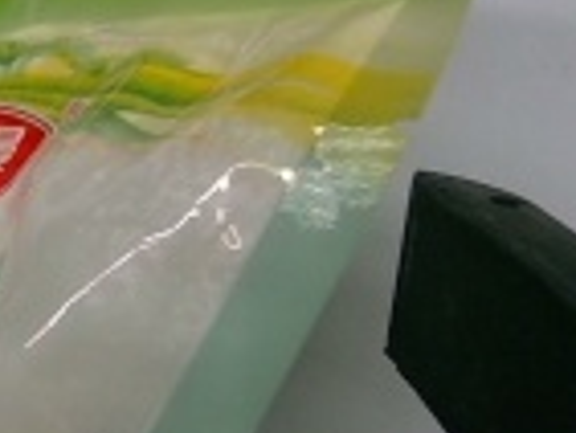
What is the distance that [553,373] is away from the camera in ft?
0.271

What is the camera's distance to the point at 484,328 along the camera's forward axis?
92 mm

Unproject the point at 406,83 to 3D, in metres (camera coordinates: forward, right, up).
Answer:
(0.117, 0.014, 0.017)

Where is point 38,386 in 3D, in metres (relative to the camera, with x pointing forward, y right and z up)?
(0.105, -0.030, -0.021)

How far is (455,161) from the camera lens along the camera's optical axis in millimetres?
206

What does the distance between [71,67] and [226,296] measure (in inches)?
2.39

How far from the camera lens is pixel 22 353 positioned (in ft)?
0.354

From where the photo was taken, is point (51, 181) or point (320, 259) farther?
point (51, 181)

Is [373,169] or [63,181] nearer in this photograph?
[373,169]

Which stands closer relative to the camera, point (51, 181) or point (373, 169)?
point (373, 169)

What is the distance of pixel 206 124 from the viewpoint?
12.1 cm

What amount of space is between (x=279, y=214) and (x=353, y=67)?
0.075ft

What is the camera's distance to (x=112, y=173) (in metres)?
0.124

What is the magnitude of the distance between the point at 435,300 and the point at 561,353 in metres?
0.020

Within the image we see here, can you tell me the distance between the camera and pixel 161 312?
10.7 cm

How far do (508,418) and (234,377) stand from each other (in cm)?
3.0

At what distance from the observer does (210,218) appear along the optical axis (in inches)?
4.41
